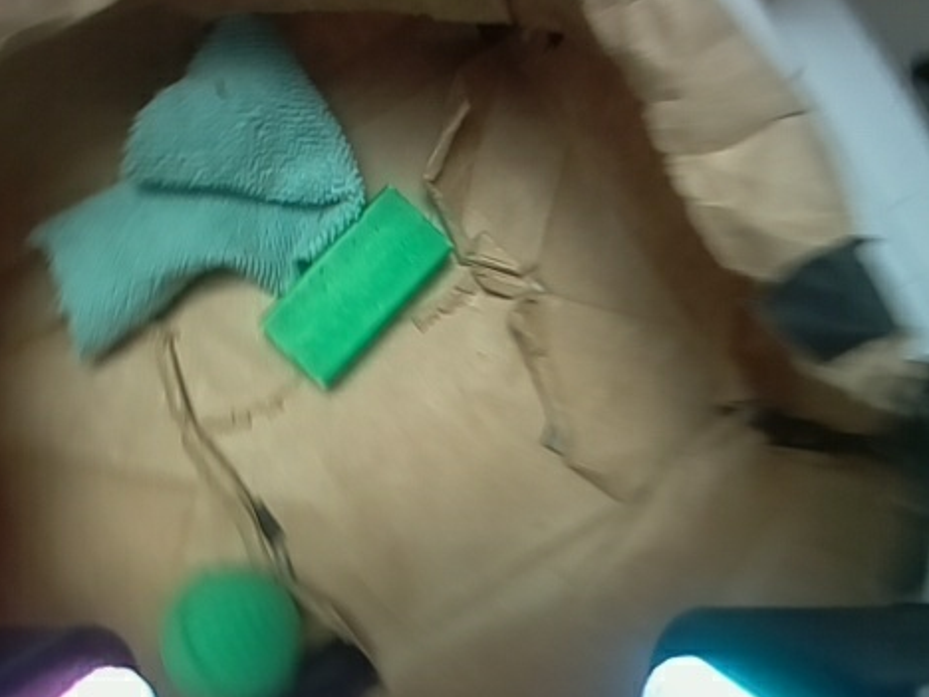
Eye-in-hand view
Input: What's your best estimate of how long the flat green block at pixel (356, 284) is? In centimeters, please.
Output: 6
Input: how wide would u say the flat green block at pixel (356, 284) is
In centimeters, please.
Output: 3
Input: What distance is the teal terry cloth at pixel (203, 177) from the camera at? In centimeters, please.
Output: 19
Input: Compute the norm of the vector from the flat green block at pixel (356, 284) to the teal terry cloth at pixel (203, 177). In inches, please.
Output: 2
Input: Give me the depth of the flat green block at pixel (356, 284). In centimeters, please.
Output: 20
